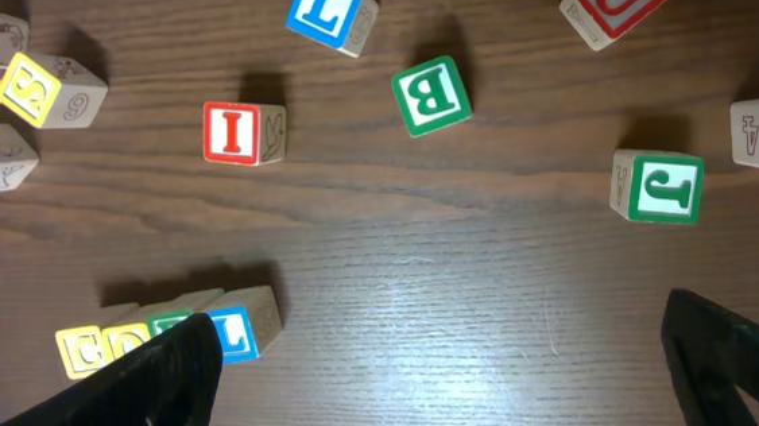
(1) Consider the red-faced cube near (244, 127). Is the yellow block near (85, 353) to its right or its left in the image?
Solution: Left.
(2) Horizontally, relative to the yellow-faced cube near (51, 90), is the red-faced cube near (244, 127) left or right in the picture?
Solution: Right.
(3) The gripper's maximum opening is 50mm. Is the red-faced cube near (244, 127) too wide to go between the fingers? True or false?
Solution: False.
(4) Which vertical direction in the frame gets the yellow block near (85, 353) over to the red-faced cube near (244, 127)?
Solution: Up.
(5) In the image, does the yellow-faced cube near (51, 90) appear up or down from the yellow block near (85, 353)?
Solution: Up.
